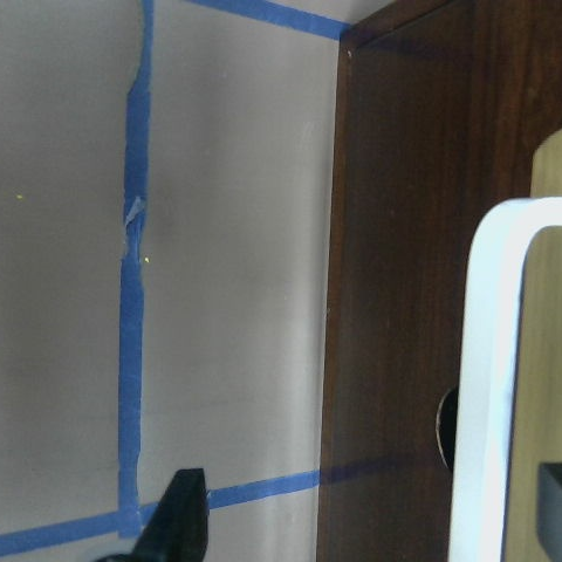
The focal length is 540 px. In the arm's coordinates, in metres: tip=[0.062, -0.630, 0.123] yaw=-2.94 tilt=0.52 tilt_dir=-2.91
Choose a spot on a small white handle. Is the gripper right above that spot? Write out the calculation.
Small white handle: at (505, 233)
Going straight down, the gripper lands at: (223, 377)
Offset right in the picture ≈ 0.023 m
Offset up in the picture ≈ 0.072 m
Picture right, in the arm's axes = (cos(yaw), sin(yaw)) = (cos(-2.94), sin(-2.94)) = (-0.980, -0.200)
Picture up, in the arm's axes = (-sin(yaw), cos(yaw)) = (0.200, -0.980)
Move = offset right * picture right + offset up * picture up = 0.023 * (-0.980, -0.200) + 0.072 * (0.200, -0.980) = (-0.008, -0.075) m
New position = tip + move = (0.062, -0.630) + (-0.008, -0.075) = (0.054, -0.705) m
Length of the move = sqrt((-0.008)^2 + (-0.075)^2) = 0.075 m
Lined up (within 0.02 m)? 0.075 >= 0.02, so no
